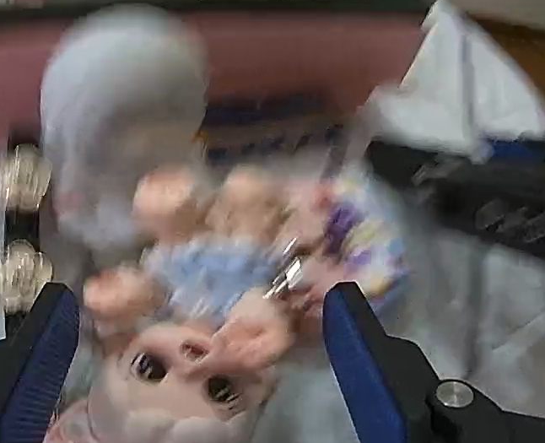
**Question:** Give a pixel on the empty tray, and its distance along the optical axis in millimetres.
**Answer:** This image doesn't seem to have an empty tray in it.

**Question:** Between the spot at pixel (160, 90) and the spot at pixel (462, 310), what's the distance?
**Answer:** About 132 mm apart.

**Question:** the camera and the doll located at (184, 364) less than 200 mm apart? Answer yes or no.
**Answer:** yes

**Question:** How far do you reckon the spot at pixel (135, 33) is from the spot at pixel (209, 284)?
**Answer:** Somewhere around 66 mm.

